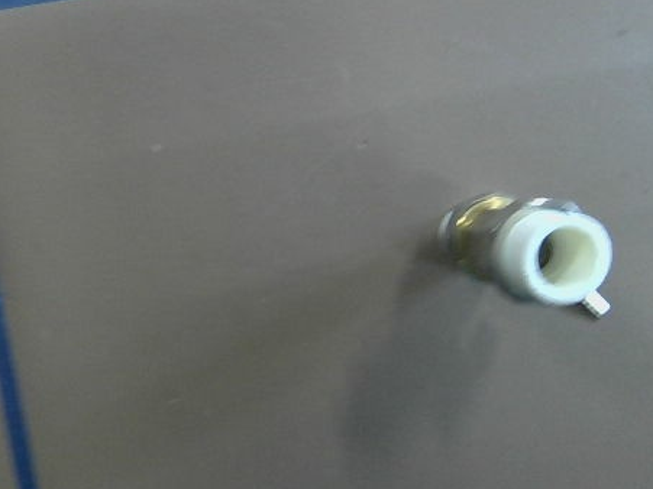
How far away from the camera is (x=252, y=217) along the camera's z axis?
1.087 ft

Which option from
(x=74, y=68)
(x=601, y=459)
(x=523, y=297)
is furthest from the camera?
(x=601, y=459)

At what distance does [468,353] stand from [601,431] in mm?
83

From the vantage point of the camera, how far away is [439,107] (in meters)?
0.340

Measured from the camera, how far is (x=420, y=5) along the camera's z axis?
1.100 ft

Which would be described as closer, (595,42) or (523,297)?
(523,297)

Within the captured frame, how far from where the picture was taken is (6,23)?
0.308m

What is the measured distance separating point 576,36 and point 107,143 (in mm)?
240

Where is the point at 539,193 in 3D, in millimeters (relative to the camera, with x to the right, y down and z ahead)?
(108, -26, 350)

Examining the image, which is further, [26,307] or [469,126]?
[469,126]

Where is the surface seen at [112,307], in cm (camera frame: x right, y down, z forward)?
(-10.5, 3.1, 32.5)

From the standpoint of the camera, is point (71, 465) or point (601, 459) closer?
point (71, 465)

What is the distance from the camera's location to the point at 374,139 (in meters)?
0.337

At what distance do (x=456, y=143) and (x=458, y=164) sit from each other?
10 millimetres

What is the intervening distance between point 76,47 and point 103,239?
93 millimetres

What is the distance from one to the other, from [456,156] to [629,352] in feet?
0.449

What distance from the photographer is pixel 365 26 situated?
1.090 feet

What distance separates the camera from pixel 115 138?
0.319 metres

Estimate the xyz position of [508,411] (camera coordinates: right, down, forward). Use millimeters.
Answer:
(94, 86, 357)

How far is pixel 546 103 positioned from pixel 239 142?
156 millimetres

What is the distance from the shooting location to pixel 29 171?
31.5 cm

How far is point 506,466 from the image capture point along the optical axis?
1.177 feet

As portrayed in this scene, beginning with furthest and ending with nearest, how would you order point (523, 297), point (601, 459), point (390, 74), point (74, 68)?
point (601, 459)
point (390, 74)
point (74, 68)
point (523, 297)
